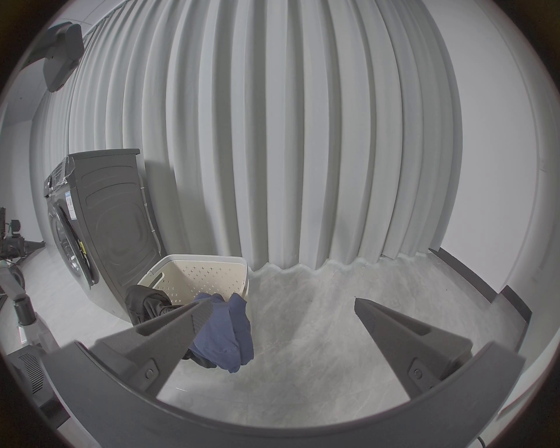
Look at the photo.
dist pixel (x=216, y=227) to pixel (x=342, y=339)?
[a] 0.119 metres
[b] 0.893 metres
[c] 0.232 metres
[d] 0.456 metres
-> b
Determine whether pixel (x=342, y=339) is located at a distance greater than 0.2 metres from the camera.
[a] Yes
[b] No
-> a
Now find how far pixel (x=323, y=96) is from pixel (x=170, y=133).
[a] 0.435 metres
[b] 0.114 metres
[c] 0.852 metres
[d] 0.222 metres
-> c
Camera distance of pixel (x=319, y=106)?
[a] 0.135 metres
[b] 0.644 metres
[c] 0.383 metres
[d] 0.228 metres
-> b
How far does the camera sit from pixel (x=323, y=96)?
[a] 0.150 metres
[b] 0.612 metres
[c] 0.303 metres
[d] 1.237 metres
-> b
